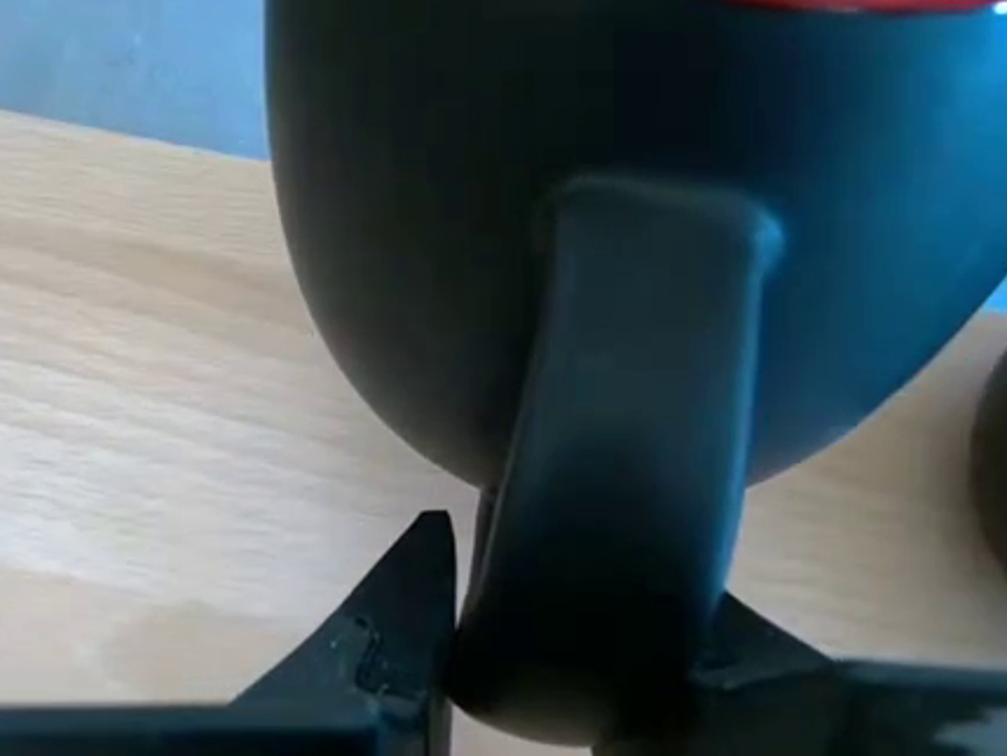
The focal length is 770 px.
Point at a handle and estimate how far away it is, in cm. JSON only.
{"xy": [600, 560], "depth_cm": 6.3}
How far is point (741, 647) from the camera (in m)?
0.07
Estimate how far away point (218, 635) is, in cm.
16.2
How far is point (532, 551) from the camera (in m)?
0.06
